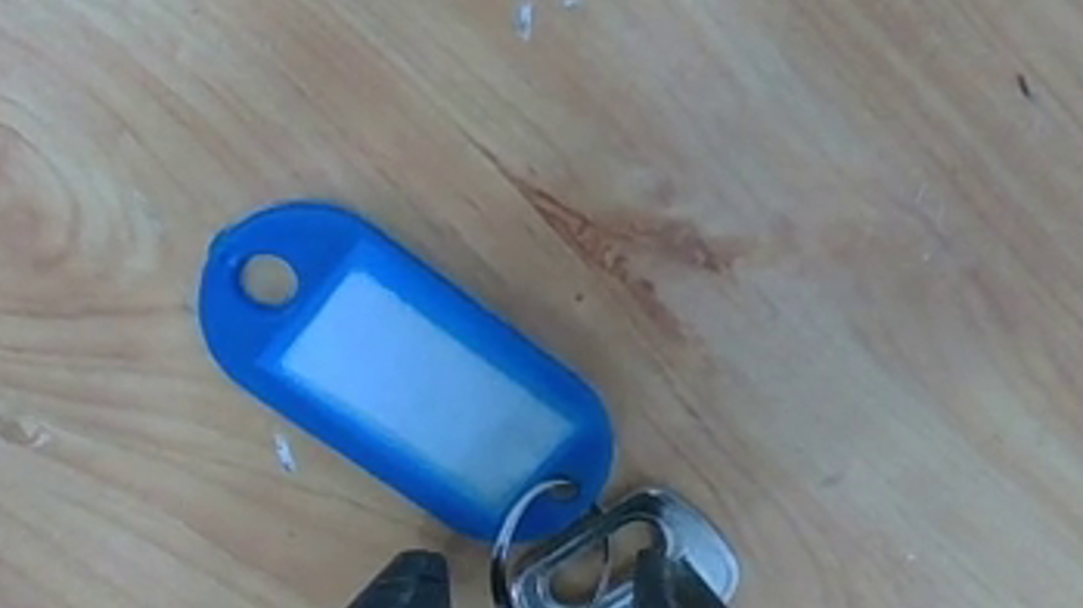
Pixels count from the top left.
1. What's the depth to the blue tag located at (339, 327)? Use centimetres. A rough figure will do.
14 centimetres
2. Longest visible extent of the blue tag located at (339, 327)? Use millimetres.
50 millimetres
